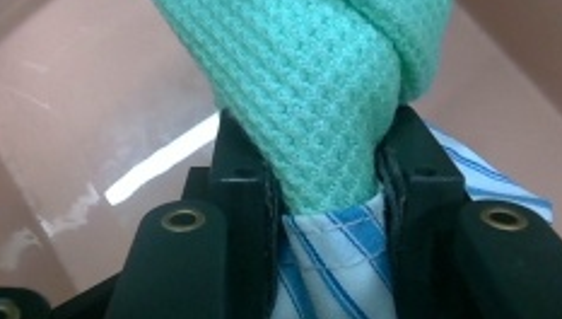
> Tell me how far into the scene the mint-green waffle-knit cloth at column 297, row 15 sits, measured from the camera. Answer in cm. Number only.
8
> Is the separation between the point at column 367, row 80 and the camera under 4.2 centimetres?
No
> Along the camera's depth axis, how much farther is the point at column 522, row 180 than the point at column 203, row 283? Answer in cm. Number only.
11
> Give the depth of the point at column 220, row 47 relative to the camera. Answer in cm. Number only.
9
